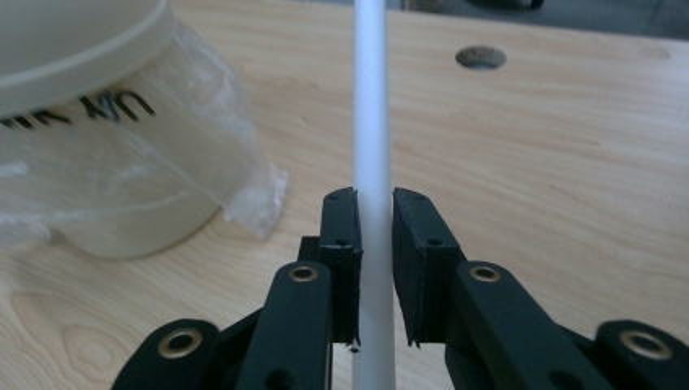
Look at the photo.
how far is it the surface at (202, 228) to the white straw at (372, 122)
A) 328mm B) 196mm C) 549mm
B)
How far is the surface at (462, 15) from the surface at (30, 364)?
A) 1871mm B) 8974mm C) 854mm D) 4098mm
A)
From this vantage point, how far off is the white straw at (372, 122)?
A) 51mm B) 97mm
B)
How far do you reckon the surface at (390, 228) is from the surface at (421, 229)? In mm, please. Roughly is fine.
21mm.
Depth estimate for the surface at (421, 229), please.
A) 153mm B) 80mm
B)
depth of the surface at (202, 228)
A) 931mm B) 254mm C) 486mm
B)
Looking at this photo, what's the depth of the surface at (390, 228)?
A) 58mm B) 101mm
B)
